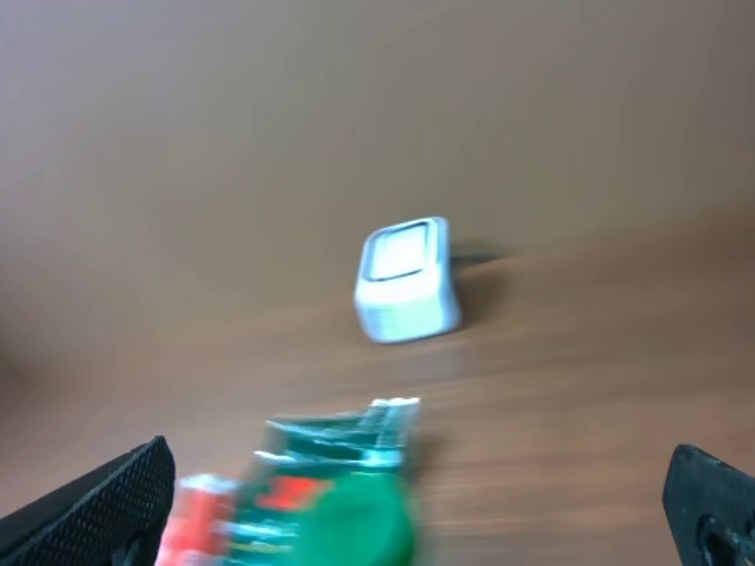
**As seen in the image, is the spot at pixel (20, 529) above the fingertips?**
no

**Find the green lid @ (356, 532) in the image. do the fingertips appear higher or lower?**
higher

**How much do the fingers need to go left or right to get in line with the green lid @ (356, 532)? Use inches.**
1.2 inches to the left

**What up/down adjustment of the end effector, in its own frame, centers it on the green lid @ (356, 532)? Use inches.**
5.1 inches down

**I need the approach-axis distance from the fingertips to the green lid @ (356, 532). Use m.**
0.091 metres

